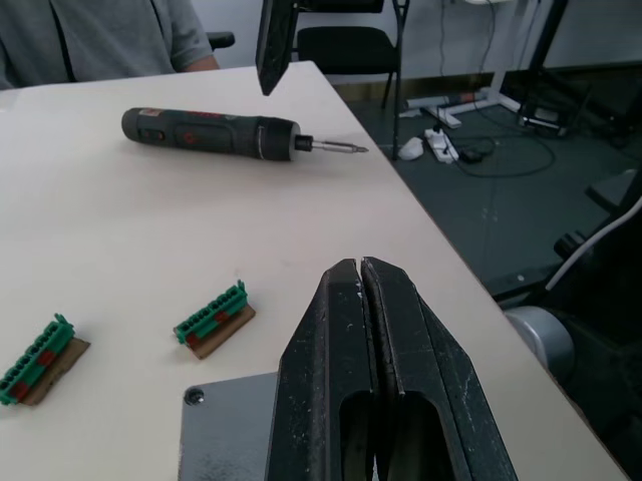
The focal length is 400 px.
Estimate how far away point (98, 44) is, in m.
0.766
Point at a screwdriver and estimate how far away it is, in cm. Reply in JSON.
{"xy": [259, 137], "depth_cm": 32.9}
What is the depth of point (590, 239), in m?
0.320
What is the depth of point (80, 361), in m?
0.215
